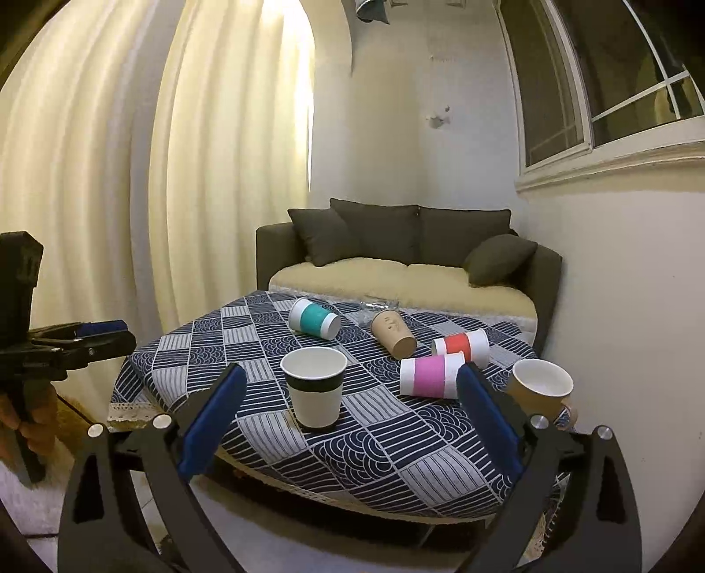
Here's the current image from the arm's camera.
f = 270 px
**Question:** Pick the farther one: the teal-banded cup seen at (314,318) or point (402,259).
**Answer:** Point (402,259)

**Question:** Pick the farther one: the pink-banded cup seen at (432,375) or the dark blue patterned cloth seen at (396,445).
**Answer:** The pink-banded cup

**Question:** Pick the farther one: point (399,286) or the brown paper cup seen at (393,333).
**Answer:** Point (399,286)

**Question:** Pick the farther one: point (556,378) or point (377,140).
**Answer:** Point (377,140)

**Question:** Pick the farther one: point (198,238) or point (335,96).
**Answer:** Point (335,96)

